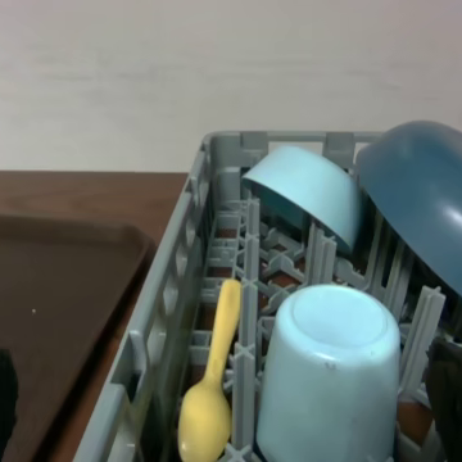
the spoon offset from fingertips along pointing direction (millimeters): 96
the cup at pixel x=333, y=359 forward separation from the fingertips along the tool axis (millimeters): 66
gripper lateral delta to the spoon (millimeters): left: 5
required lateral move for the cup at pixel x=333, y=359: right
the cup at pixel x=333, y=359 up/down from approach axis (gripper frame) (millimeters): down: 53
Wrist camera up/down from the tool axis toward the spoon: down
